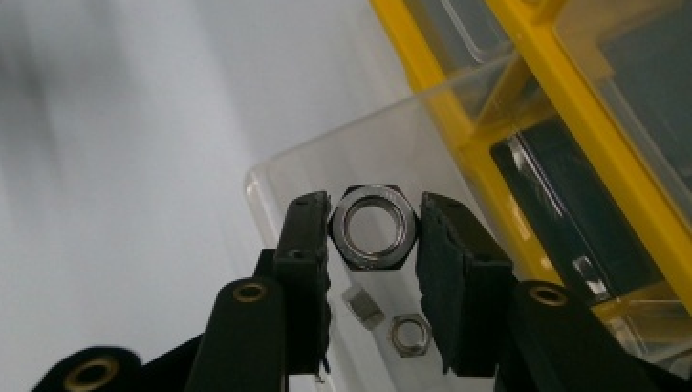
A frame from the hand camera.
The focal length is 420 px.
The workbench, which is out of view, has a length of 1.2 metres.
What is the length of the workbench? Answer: The workbench is 1.2 metres long.
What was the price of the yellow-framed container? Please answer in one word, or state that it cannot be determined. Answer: Unknown
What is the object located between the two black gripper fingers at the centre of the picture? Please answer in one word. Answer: Nut
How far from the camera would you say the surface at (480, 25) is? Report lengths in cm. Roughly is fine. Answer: 18 centimeters
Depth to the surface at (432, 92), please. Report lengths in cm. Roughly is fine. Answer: 17 centimeters
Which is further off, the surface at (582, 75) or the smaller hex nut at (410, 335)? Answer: The smaller hex nut at (410, 335)
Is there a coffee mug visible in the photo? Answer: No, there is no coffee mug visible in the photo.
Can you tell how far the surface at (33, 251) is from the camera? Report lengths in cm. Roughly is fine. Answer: 26 centimeters
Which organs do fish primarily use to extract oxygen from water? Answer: Fish primarily use their gills to extract oxygen from water.
